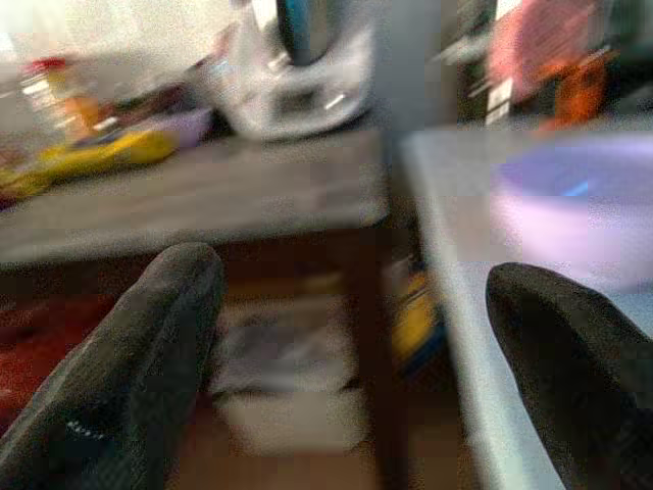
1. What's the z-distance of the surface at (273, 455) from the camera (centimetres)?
The surface at (273, 455) lies at roughly 96.1 centimetres from the camera.
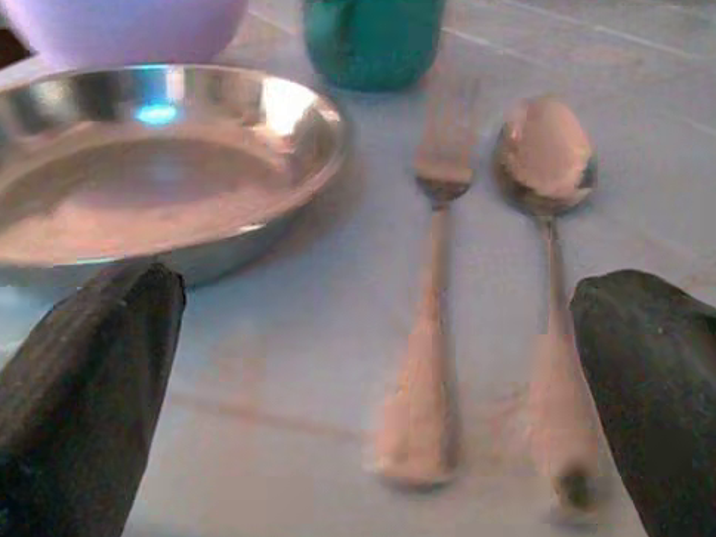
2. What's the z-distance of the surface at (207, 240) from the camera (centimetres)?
The surface at (207, 240) lies at roughly 16.4 centimetres from the camera.
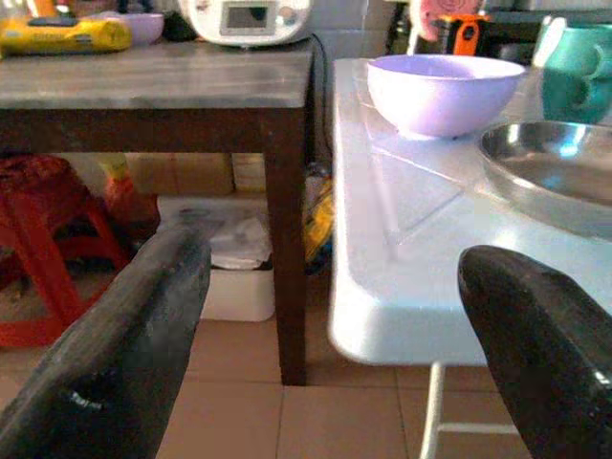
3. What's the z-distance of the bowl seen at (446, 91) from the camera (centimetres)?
The bowl seen at (446, 91) lies at roughly 31.4 centimetres from the camera.
